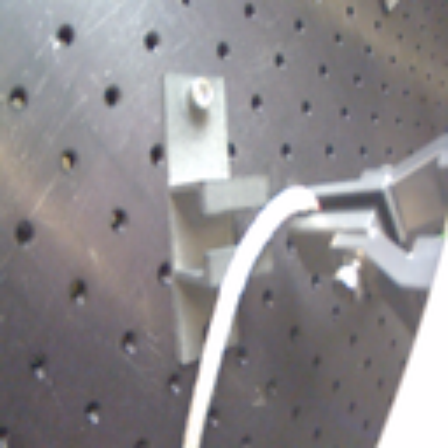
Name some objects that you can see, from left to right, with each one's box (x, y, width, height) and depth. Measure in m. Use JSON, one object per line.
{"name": "gray metal bracket", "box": [164, 74, 106, 290], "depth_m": 0.117}
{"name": "metal bolt", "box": [189, 77, 25, 35], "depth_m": 0.140}

